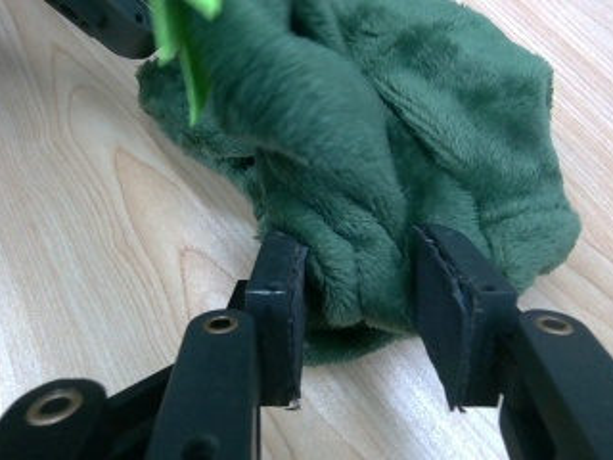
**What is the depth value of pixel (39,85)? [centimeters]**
Roughly 19.4 centimeters.

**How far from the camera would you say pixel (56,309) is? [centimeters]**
Around 15.1 centimeters.

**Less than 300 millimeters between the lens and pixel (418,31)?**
yes

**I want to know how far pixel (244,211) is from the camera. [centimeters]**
Approximately 16.5 centimeters.

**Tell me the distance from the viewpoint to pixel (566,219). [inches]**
About 4.7 inches.

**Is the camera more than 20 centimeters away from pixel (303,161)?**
no

